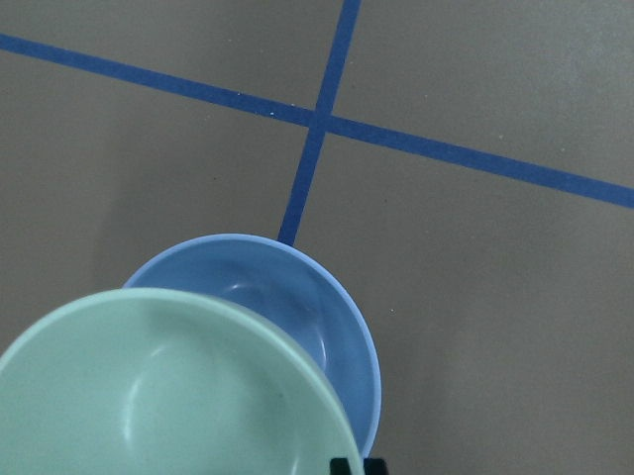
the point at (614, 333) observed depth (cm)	23.4
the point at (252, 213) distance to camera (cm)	26.3
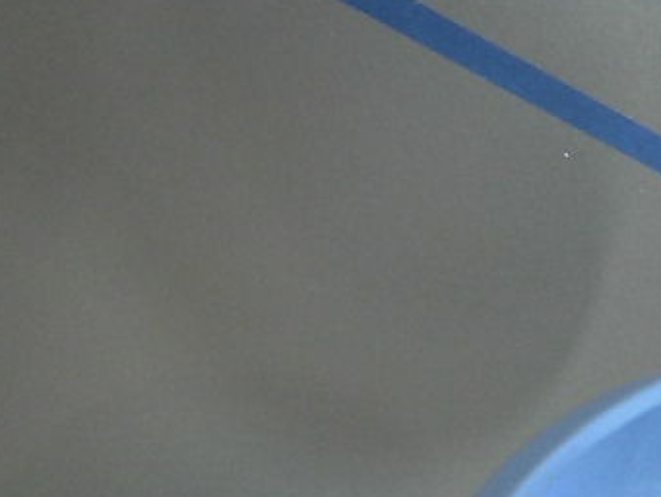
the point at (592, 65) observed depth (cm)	26.3
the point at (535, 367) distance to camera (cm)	26.8
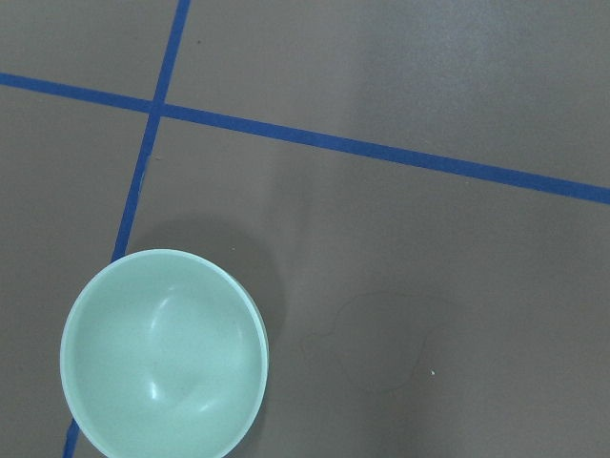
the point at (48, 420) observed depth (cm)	33.9
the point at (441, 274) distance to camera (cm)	29.5
